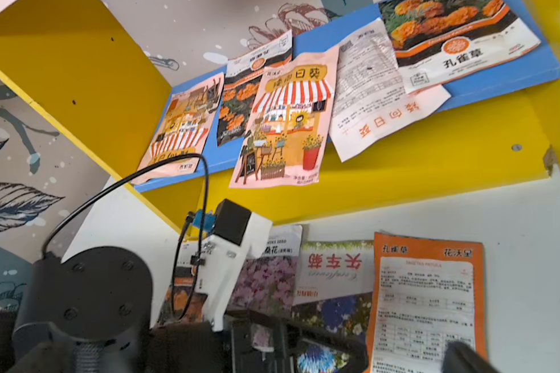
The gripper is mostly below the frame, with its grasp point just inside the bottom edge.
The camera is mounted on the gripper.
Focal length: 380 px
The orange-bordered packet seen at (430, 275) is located 15 inches from the end effector's fingertips.
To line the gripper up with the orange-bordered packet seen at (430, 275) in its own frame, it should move 7 inches right and 8 inches down.
